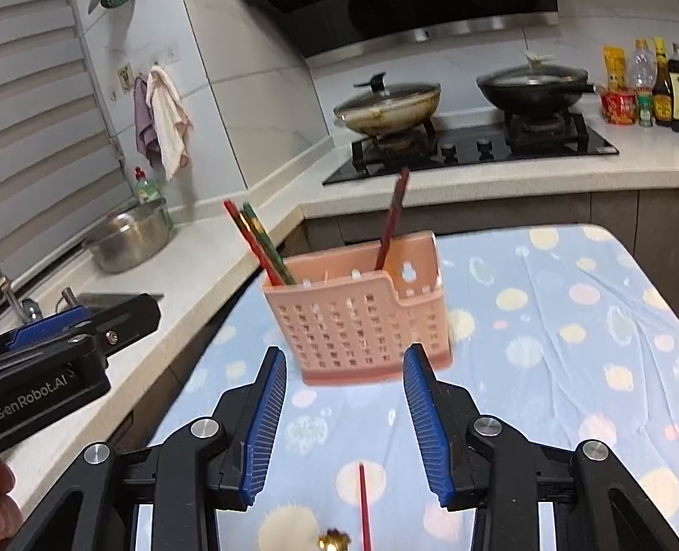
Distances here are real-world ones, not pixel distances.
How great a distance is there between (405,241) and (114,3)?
1023 millimetres

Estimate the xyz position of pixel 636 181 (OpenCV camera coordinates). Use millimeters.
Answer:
(604, -186, 557)

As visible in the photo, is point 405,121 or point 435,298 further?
point 405,121

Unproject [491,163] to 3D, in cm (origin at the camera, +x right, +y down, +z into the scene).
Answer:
(34.2, -25.1, 76.3)

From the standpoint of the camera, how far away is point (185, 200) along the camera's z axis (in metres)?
1.023

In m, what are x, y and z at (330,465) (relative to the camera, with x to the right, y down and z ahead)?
(-0.009, 0.190, 0.336)

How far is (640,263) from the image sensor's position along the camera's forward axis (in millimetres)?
649

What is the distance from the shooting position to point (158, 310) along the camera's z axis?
15.8 centimetres

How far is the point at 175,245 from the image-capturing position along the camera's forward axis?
89.5 centimetres

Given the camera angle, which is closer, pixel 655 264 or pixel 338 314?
pixel 338 314

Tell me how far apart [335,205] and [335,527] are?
0.691 m

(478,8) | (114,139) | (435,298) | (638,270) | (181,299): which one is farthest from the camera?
(114,139)

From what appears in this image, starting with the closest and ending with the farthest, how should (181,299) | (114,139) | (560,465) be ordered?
(560,465) → (181,299) → (114,139)

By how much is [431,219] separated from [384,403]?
1.658ft

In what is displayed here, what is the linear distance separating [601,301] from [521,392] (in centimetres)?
18.9

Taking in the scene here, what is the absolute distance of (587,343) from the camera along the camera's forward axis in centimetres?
35.8

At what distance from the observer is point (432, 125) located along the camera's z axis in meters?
1.066

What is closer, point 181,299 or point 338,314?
point 338,314

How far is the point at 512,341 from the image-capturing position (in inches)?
15.94

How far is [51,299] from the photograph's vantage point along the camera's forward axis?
0.789 metres

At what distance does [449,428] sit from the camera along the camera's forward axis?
0.080 metres

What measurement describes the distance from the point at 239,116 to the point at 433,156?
518 millimetres

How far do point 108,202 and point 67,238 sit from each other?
190 mm
